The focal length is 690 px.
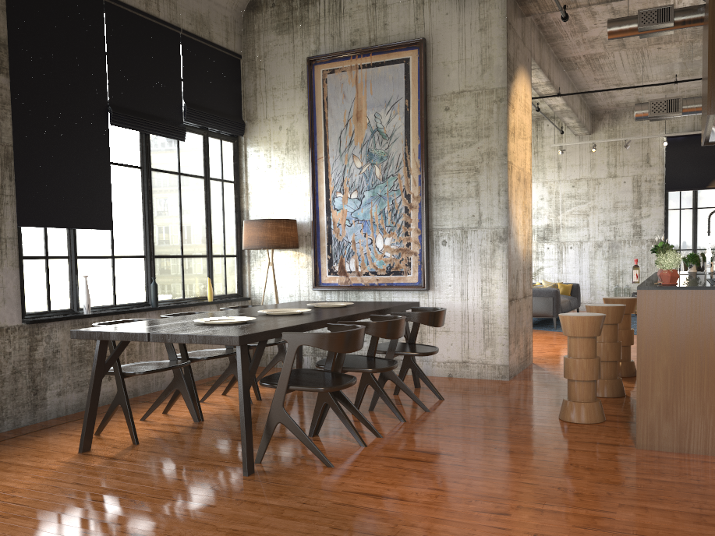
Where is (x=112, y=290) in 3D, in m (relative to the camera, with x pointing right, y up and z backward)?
(-2.72, -0.25, -7.62)

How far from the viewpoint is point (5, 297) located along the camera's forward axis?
6.27 metres

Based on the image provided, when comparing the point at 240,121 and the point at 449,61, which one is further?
the point at 240,121

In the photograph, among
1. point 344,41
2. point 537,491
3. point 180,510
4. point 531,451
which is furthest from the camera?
point 344,41

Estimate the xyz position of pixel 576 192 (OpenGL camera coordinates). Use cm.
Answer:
(586, 202, -1875)

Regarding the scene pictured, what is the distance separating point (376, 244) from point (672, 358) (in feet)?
14.6

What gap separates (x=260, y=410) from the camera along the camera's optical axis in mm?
6947

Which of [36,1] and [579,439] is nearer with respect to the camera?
[579,439]

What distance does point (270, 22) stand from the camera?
968 centimetres

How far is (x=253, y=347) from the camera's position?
25.2 ft

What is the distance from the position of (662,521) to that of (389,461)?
192 cm

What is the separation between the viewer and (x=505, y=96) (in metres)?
8.35

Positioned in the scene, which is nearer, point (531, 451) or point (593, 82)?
point (531, 451)

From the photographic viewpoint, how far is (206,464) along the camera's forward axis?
5.09 meters

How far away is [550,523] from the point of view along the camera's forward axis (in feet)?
12.6

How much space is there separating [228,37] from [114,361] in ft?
18.1

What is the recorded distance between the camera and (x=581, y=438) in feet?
18.6

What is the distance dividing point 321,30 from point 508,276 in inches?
162

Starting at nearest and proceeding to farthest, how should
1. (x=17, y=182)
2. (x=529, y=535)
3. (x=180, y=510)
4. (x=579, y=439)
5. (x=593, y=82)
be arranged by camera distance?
1. (x=529, y=535)
2. (x=180, y=510)
3. (x=579, y=439)
4. (x=17, y=182)
5. (x=593, y=82)

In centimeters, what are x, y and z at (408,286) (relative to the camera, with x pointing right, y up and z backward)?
(64, -23, -880)

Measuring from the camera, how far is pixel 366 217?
9.06 m

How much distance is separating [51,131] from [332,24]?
13.4 ft

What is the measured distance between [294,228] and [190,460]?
4.42m
